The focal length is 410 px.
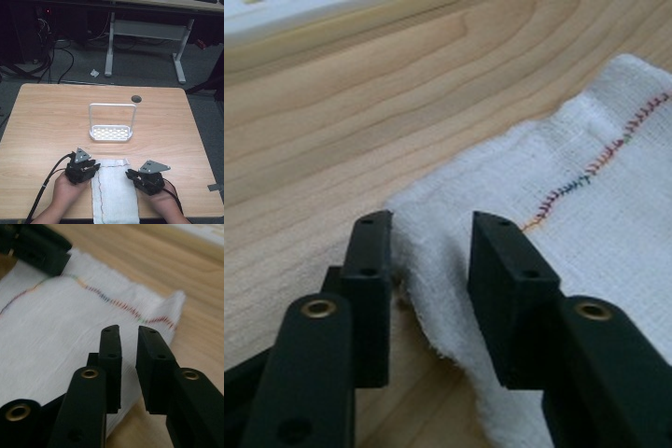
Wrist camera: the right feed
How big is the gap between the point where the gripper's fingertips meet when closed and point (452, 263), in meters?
0.014

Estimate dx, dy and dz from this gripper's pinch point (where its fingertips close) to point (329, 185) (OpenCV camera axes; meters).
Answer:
(-0.031, -0.020, 0.011)

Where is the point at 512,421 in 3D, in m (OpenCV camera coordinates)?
(0.013, 0.041, 0.086)

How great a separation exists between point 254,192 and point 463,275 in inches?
2.65

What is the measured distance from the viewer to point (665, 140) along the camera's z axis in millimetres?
164

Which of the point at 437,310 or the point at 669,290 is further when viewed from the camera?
the point at 669,290

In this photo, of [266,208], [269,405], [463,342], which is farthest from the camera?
[266,208]

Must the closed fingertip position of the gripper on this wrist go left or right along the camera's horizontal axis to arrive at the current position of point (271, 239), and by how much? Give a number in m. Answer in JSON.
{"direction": "left", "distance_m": 0.044}

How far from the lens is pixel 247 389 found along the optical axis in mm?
60

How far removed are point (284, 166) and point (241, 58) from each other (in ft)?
0.158

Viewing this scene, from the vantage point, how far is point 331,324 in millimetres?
62

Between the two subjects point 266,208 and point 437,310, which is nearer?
point 437,310

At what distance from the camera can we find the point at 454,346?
0.093 meters

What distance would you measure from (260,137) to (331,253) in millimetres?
49

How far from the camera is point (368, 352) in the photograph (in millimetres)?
74

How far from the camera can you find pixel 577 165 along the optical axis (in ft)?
0.474

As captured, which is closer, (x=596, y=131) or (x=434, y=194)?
(x=434, y=194)

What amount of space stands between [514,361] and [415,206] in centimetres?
5.0

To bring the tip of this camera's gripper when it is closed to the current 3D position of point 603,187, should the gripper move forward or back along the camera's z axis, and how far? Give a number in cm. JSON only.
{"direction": "forward", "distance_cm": 2.6}

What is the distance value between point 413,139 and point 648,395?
0.364 feet

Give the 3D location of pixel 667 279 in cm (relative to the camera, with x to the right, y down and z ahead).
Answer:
(5.9, 1.5, 12.0)

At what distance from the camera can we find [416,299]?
0.307 ft

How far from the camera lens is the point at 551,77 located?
0.609 feet

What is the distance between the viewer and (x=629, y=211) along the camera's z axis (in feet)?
0.442

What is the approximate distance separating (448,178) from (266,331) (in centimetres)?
6.8

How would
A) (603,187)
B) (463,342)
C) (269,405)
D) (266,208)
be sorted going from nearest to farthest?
(269,405), (463,342), (266,208), (603,187)

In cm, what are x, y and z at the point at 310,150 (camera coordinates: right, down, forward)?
(-4.6, -2.5, 13.0)
